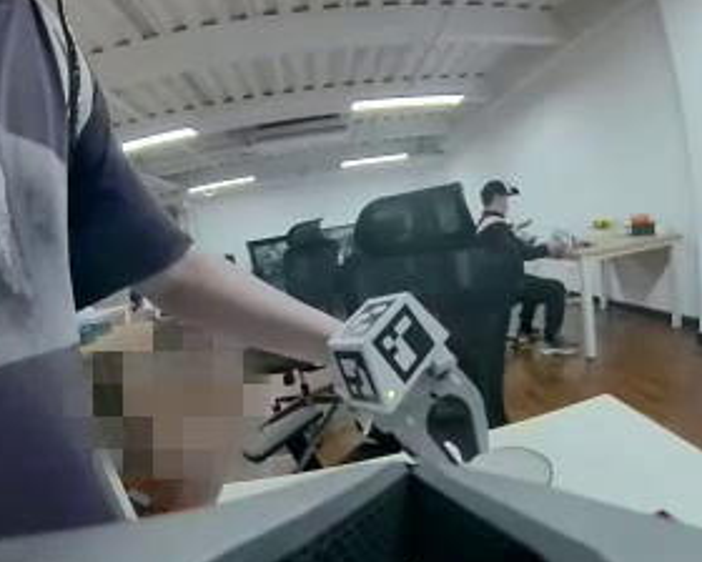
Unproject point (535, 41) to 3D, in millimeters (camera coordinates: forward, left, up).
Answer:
(2947, -1670, 2308)

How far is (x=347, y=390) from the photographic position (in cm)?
34.1

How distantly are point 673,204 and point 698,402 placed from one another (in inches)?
61.37

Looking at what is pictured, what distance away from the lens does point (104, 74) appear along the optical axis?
9.145 feet

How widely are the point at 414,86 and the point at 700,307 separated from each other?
4.04 m

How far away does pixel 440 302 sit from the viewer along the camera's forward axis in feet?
3.13

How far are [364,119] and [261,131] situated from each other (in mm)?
1358

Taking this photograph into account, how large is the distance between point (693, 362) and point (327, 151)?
4645 millimetres

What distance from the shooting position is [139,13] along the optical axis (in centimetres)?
242.5

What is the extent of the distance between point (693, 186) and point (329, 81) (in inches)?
155.71

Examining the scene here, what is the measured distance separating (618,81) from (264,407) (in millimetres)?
3746

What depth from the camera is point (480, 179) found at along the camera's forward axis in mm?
4995

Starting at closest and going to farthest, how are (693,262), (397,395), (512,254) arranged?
(397,395) < (512,254) < (693,262)

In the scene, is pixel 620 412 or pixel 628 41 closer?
pixel 620 412

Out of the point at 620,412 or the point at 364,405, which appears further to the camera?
the point at 620,412

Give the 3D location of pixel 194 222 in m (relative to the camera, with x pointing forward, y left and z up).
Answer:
(5.050, 2.135, 0.789)

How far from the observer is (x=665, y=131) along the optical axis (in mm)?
2057

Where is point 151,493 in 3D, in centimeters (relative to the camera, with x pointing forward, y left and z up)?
(177.3, 107.7, -109.2)

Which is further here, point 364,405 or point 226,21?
point 226,21

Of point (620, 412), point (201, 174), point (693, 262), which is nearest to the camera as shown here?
point (620, 412)

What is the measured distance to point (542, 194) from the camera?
148.45 inches

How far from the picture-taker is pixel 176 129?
4.04m

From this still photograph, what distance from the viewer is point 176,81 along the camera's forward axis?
11.716 feet
